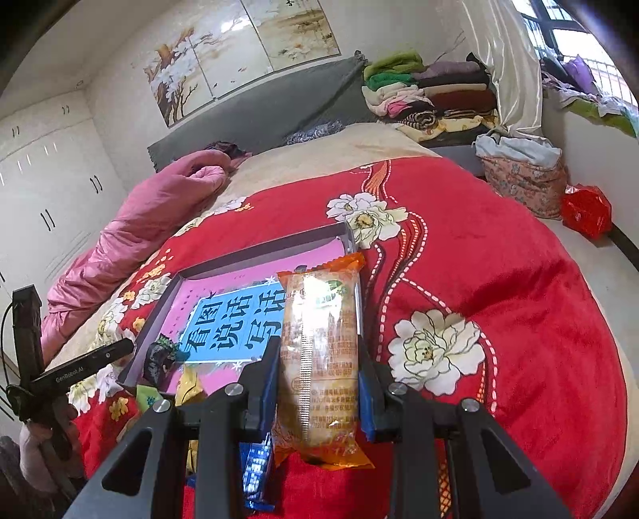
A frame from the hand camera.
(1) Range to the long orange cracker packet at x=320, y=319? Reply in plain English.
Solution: From the viewpoint of this photo, the long orange cracker packet at x=320, y=319 is 10.1 cm away.
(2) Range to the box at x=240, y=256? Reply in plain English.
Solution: From the viewpoint of this photo, the box at x=240, y=256 is 35.6 cm away.
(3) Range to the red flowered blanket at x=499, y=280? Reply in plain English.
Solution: From the viewpoint of this photo, the red flowered blanket at x=499, y=280 is 18.2 cm away.
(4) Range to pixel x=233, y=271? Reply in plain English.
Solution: From the viewpoint of this photo, pixel x=233, y=271 is 36.3 cm away.
